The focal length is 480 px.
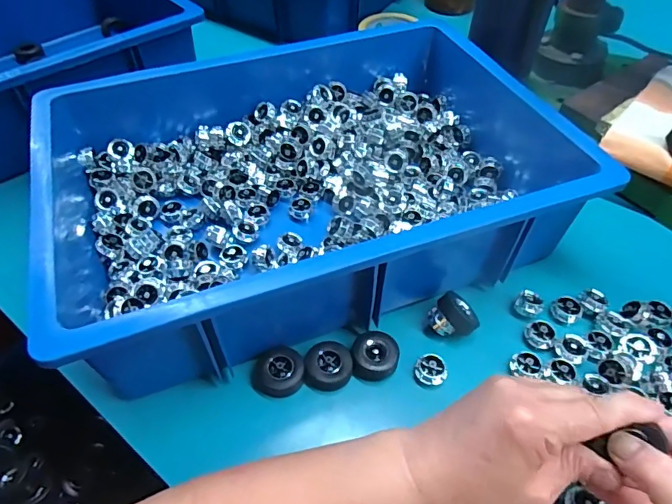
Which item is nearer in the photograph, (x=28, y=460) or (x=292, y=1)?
(x=28, y=460)

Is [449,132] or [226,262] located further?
[449,132]

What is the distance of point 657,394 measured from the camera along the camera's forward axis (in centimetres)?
36.4

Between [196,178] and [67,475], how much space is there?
1.140 feet

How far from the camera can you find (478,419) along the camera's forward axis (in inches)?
10.20

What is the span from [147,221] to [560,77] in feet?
1.72

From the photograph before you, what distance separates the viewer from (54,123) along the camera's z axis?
18.04 inches

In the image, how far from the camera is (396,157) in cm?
50.8

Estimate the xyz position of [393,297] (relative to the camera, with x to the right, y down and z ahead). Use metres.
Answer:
(0.051, 0.040, 0.420)

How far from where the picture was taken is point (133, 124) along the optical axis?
1.809ft

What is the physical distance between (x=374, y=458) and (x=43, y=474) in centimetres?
42.6

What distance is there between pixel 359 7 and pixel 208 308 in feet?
2.04

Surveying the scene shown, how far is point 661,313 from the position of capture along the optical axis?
0.41 meters

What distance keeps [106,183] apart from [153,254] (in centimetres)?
10.1

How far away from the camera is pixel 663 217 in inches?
19.61

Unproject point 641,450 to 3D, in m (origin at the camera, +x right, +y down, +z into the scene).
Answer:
(0.163, 0.105, 0.255)

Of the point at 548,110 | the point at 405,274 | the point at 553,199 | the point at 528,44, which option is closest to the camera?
the point at 553,199

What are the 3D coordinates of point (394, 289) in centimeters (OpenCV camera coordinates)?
(5.1, 3.3, 41.5)

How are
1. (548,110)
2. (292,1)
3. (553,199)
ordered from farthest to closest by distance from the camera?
(292,1)
(548,110)
(553,199)

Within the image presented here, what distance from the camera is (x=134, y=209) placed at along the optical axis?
1.551ft

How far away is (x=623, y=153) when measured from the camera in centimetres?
49.2

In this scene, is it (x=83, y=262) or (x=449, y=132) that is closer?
(x=83, y=262)

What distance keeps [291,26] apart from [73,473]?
2.188ft
